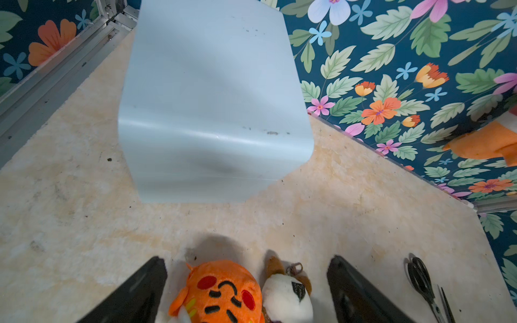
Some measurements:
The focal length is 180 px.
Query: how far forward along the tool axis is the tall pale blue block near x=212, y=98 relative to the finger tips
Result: About 6.0 centimeters.
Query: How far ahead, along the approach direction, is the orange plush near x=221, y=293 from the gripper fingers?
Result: About 4.1 centimeters.
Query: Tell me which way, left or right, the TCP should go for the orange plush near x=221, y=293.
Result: Left.
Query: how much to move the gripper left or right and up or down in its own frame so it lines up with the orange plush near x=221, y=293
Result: Left by 2.8 centimeters and down by 9.8 centimeters.
